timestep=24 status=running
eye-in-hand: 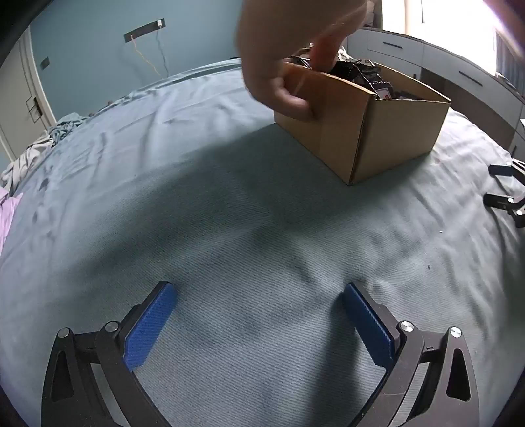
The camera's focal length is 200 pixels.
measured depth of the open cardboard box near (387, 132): 0.11 m
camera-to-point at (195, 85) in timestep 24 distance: 0.39 m
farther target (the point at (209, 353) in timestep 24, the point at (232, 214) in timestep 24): The point at (232, 214) in timestep 24
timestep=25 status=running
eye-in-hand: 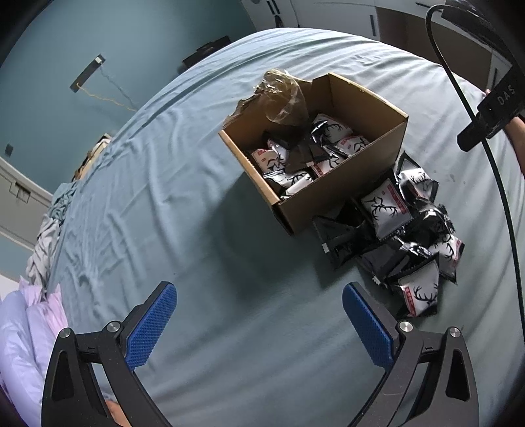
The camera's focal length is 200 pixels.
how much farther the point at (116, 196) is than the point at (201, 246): 0.15 m
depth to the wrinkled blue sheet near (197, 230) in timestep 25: 0.26 m
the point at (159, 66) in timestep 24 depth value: 1.03 m
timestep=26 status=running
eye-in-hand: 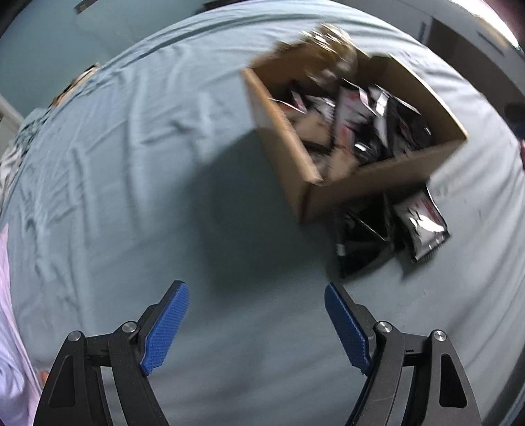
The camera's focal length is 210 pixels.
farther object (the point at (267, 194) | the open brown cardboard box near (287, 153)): The point at (267, 194)
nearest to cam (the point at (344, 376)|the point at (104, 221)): The point at (344, 376)
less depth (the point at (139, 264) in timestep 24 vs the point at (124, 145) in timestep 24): The point at (139, 264) in timestep 24
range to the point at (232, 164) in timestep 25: 0.29 m
